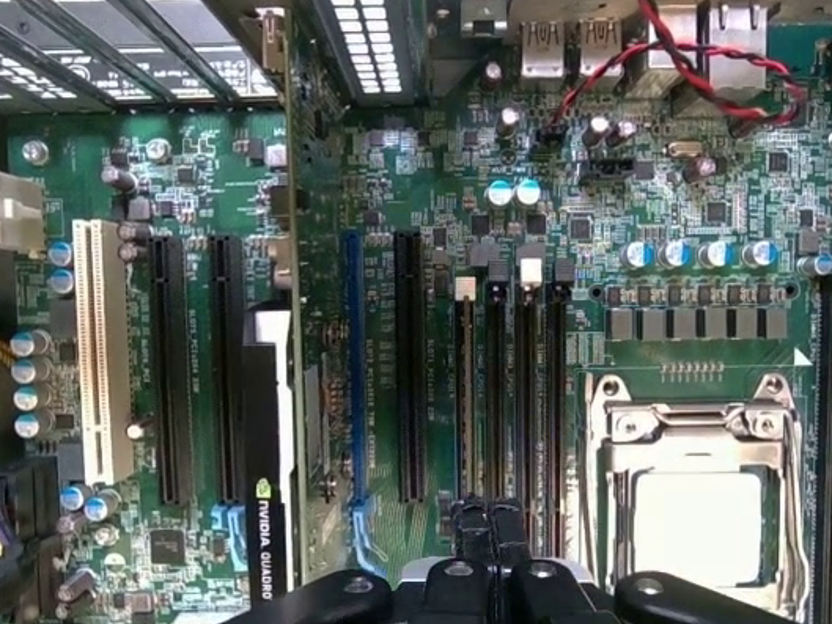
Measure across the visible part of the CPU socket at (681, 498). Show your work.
Physical span: about 6.7 cm
Opposite edges: (607, 498), (799, 498)
Span in pixels = 799 - 607 = 192 px
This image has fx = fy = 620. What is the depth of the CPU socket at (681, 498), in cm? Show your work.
Distance from the camera = focal length * physical span / span in pixels = 620 * 6.7 / 192 = 21.6 cm
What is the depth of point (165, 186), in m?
0.209
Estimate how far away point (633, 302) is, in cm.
21.0
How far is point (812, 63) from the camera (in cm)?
20.4
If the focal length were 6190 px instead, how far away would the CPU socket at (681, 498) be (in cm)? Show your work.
Distance from the camera = focal length * physical span / span in pixels = 6190 * 6.7 / 192 = 216.0 cm
